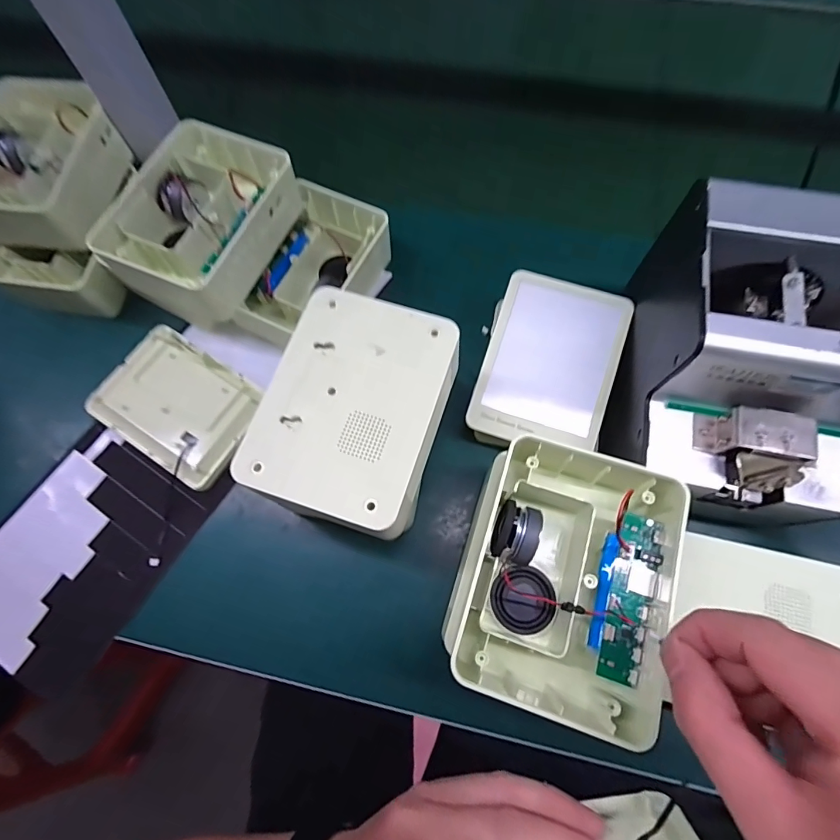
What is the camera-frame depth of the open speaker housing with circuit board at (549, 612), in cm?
26.6
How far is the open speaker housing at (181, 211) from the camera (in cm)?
36.9
